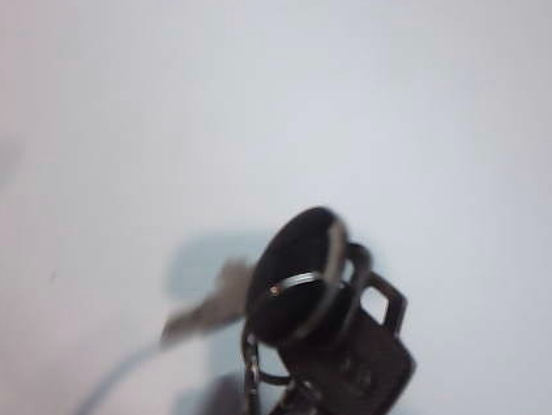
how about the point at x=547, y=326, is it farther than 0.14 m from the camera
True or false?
true

